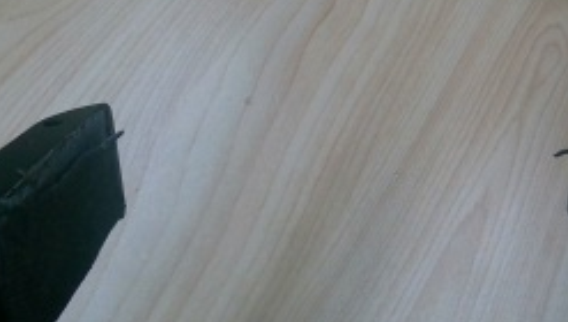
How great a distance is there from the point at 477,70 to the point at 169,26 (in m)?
0.15

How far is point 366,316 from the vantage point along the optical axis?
19.2 cm

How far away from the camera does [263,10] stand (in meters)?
0.25

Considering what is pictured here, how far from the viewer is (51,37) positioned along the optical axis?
0.780ft

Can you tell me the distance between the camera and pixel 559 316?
0.641ft

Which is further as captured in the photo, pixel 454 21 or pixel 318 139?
pixel 454 21

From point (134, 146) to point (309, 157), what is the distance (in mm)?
75

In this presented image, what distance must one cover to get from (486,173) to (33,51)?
21.4 centimetres

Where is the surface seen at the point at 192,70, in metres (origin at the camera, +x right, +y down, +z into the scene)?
(-0.043, -0.043, 0.234)

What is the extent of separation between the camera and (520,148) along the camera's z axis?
226 millimetres

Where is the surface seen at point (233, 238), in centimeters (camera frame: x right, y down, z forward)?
(-2.0, 3.0, 20.2)

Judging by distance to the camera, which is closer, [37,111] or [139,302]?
[139,302]

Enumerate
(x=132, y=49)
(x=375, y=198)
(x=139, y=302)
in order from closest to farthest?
(x=139, y=302) → (x=375, y=198) → (x=132, y=49)

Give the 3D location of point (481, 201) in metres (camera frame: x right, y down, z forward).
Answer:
(0.086, 0.018, 0.214)

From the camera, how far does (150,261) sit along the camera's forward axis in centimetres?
19.7

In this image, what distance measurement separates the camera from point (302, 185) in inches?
8.39

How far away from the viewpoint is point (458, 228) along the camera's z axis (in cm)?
20.8

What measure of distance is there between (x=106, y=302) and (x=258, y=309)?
0.183 feet

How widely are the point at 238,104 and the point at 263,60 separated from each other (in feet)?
0.09

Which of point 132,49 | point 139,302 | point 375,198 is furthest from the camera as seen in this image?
point 132,49

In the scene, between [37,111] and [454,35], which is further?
[454,35]

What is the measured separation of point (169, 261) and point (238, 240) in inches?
1.08

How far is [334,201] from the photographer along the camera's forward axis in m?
0.21
